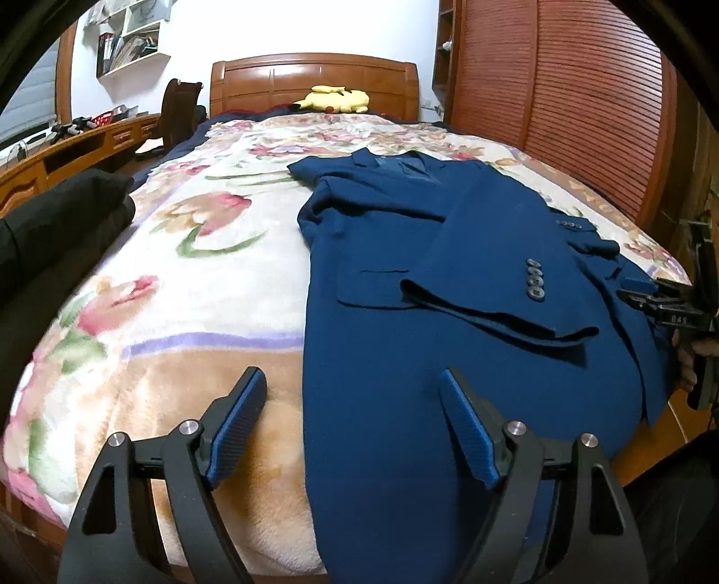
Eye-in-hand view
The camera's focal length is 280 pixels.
Answer this for the image: the dark blue suit jacket at (404,251) closer to the camera than the yellow plush toy at (335,100)? True or false?
true
Give me the range from the camera to the floral blanket at (179,269).
8.0 inches
is the camera less than 10 inches away from the surface at (164,188)
True or false?
false
What depth would a depth sensor at the camera report for the wooden headboard at (314,76)?
52.6 inches
What's the camera's distance to the surface at (426,105)?
65.9 inches
Between the surface at (466,351) and the surface at (299,421), what's closest to the camera?
the surface at (299,421)
